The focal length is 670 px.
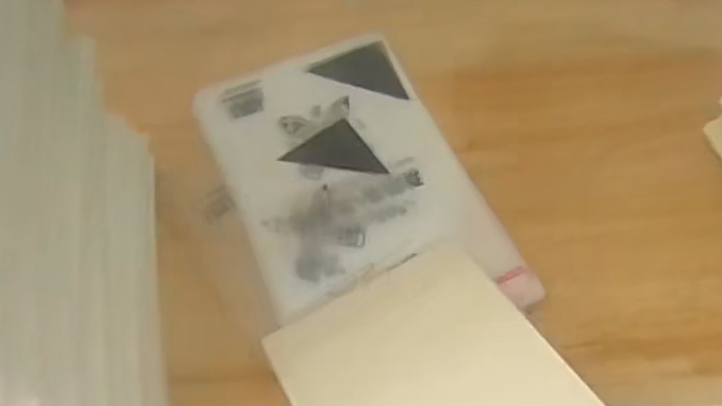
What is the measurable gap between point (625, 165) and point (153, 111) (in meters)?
0.46

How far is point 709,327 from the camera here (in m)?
0.55

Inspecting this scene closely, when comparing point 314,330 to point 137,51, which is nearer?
point 314,330

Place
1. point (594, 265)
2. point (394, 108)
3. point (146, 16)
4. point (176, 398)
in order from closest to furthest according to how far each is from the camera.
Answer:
point (176, 398) → point (594, 265) → point (394, 108) → point (146, 16)

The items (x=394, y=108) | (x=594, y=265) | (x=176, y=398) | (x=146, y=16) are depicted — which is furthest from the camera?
(x=146, y=16)

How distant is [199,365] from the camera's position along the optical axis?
53.3cm

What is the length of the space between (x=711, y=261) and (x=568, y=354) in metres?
0.15

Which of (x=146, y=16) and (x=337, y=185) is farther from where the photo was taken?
(x=146, y=16)

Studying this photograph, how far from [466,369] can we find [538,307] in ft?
0.28

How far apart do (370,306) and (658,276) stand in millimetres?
249

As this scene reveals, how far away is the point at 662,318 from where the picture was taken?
558mm

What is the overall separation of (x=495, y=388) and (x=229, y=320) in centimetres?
21.8

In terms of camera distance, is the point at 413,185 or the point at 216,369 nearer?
the point at 216,369

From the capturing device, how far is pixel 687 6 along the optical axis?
2.216ft

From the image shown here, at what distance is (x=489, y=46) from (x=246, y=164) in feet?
0.98

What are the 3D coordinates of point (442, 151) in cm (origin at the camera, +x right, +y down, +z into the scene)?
(7.6, -4.8, 62.2)

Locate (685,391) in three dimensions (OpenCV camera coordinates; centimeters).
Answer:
(25.5, 14.9, 52.9)

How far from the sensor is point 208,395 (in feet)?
1.73

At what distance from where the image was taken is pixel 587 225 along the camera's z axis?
597 millimetres

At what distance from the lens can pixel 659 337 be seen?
550mm

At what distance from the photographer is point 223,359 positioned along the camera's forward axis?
0.54 meters

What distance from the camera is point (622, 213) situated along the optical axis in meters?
0.60

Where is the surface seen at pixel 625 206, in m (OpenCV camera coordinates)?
(0.237, 0.003, 0.603)
